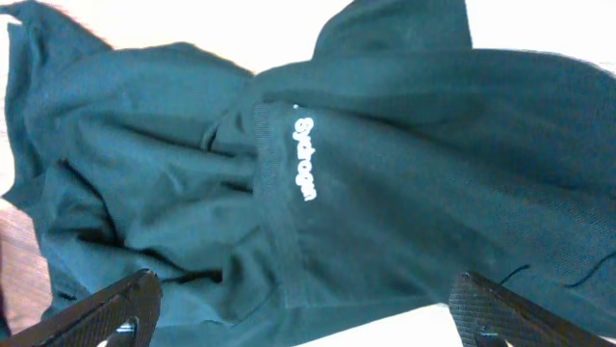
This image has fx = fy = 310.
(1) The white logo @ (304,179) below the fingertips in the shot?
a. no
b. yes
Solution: a.
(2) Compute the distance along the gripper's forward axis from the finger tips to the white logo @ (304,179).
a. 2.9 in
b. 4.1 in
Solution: b.
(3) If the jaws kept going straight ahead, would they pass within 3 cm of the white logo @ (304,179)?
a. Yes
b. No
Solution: a.
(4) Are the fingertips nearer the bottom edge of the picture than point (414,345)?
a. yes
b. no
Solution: b.
